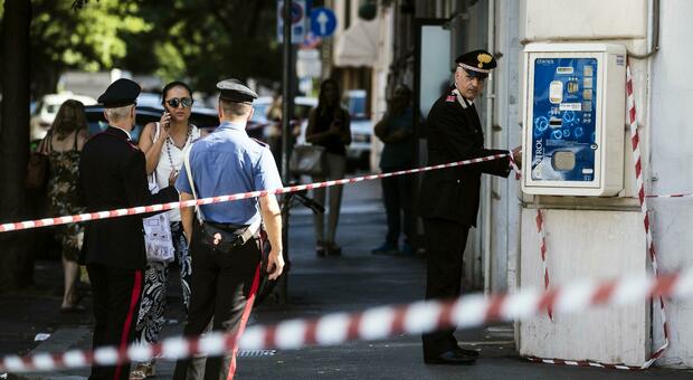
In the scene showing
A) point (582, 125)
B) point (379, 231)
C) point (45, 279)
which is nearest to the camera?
point (582, 125)

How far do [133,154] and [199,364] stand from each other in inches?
54.7

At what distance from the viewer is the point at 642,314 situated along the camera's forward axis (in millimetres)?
15705

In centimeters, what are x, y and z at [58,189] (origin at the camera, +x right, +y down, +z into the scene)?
(-225, 0, 2116)

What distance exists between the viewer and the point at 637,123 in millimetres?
15663

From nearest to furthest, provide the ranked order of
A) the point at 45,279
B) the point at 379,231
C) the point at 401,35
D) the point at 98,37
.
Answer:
the point at 45,279, the point at 379,231, the point at 401,35, the point at 98,37

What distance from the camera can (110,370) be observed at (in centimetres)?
1389

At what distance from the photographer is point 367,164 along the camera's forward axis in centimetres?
6989

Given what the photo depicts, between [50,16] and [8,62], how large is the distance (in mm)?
47506

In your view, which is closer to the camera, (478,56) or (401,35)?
(478,56)

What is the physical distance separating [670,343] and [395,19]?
31983 millimetres

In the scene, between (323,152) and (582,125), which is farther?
(323,152)

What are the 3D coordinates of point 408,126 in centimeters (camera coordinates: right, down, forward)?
(66, -67, 2868)

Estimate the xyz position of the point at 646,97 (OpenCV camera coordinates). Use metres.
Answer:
(1.73, -0.53, 15.65)

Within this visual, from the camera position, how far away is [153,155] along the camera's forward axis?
51.7 feet

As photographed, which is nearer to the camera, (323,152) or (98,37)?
(323,152)

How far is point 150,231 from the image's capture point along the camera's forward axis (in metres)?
15.5

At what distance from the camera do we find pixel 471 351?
16484 millimetres

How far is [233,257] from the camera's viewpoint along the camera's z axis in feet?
42.5

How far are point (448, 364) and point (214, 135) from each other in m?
3.66

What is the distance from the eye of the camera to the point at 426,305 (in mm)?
16415

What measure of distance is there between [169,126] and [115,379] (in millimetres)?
2484

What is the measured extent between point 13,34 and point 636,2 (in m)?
8.71
